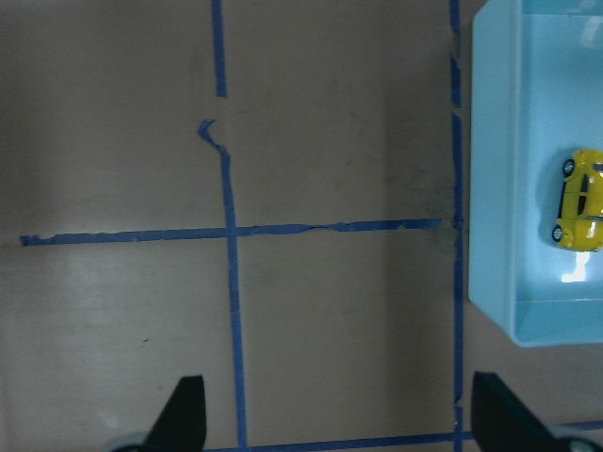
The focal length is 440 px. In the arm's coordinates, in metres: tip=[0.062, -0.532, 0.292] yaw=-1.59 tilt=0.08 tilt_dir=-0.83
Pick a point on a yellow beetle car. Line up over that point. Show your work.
Yellow beetle car: pixel (578, 230)
Where the gripper would land: (299, 271)
Offset right in the image ~ 0.282 m
Offset up in the image ~ 0.039 m
Image right, in the arm's axes = (cos(yaw), sin(yaw)) = (cos(-1.59), sin(-1.59)) = (-0.019, -1.000)
Image up, in the arm's axes = (-sin(yaw), cos(yaw)) = (1.000, -0.019)
Move = offset right * image right + offset up * image up = 0.282 * (-0.019, -1.000) + 0.039 * (1.000, -0.019) = (0.034, -0.283) m
New position = tip + move = (0.062, -0.532) + (0.034, -0.283) = (0.096, -0.815) m
Distance to move = sqrt(0.034**2 + (-0.283)**2) = 0.285 m
Lined up before moving (within 0.02 m)? 0.285 >= 0.02, so no
